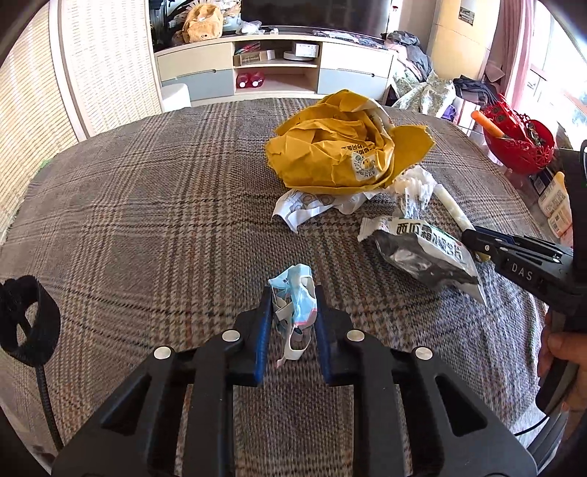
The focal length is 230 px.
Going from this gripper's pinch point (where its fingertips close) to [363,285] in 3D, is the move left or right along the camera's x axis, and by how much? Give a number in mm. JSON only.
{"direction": "right", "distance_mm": 50}

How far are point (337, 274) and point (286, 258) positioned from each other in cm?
3.8

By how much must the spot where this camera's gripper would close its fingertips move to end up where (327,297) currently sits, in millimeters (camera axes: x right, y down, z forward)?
(23, 6, 16)

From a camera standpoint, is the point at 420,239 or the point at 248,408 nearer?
the point at 248,408

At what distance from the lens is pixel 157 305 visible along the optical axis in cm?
13.4

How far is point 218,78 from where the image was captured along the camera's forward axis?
103.5cm

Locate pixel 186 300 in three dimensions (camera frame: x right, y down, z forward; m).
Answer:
(-0.074, 0.044, 0.139)

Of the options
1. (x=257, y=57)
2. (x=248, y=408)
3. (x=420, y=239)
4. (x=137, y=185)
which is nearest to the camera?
(x=248, y=408)

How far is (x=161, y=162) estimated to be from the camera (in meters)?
0.231

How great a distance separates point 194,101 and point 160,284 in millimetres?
1400

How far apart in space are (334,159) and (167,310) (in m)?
0.153

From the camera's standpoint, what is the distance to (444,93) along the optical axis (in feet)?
3.224

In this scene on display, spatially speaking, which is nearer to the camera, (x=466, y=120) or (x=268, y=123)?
(x=268, y=123)

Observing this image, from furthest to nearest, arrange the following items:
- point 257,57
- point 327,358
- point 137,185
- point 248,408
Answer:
1. point 257,57
2. point 137,185
3. point 248,408
4. point 327,358

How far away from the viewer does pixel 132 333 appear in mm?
119

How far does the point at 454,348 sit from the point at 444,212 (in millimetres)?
142

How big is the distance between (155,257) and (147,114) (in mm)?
872

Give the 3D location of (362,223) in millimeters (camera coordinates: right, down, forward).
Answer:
(56, -11, 180)

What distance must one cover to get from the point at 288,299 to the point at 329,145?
101 mm

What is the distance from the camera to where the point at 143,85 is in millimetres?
586

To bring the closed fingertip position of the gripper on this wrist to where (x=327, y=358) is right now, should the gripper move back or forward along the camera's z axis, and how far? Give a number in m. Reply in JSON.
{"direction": "back", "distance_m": 0.060}

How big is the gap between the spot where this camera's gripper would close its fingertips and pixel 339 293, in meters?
0.037

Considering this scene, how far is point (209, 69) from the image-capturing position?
97.8 centimetres

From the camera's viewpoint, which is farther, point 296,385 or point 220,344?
point 296,385

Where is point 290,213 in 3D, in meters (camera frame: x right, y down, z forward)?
(-0.003, -0.017, 0.171)

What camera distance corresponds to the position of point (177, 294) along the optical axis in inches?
5.54

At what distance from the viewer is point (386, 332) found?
5.22 inches
